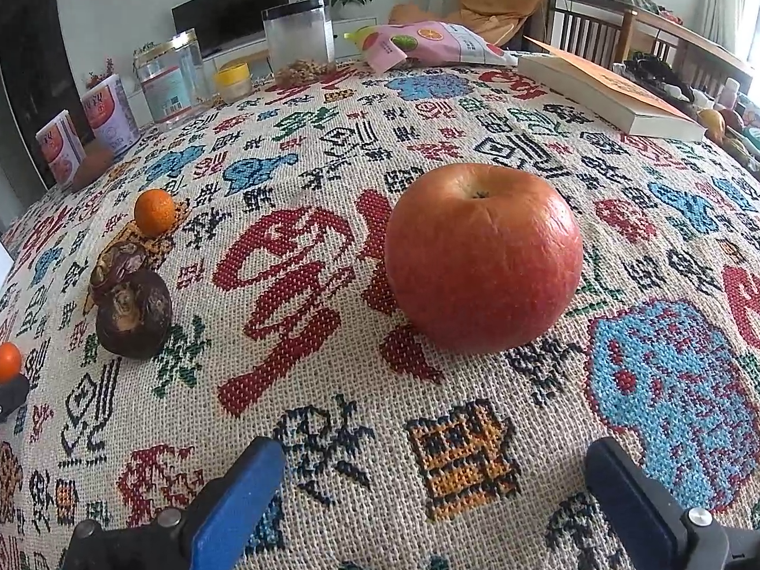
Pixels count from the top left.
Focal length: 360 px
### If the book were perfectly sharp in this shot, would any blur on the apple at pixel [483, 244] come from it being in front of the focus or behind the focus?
In front of the focus

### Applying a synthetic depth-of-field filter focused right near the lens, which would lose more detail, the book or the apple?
The book

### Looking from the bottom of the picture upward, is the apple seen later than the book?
No

